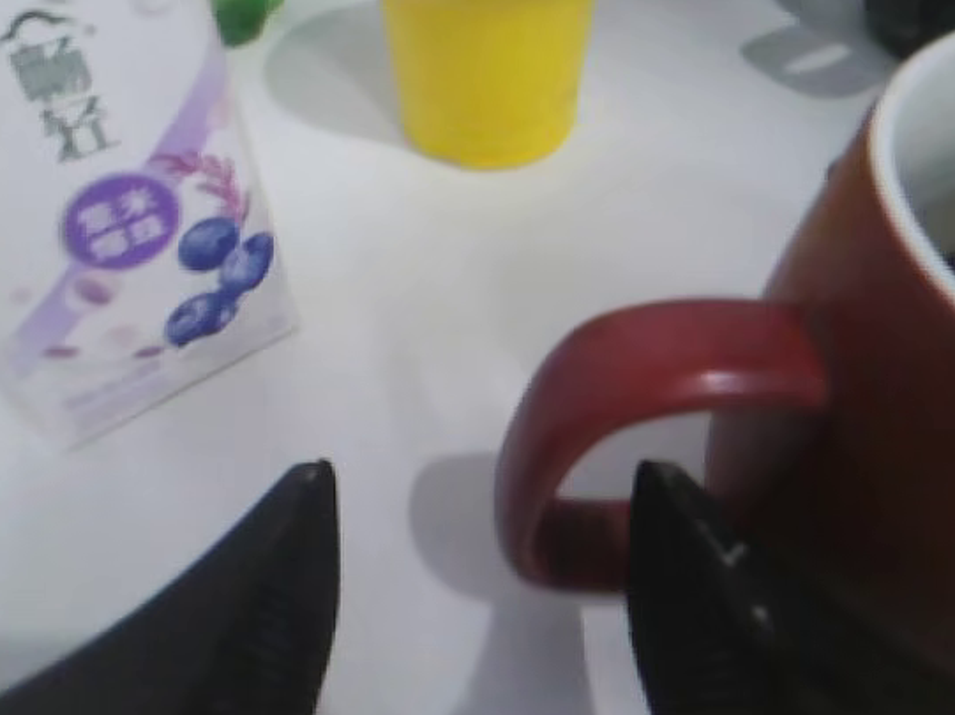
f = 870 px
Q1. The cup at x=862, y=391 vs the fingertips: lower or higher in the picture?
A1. higher

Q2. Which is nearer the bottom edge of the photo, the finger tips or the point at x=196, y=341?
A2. the finger tips

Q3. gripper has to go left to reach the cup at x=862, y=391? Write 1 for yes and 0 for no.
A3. 0

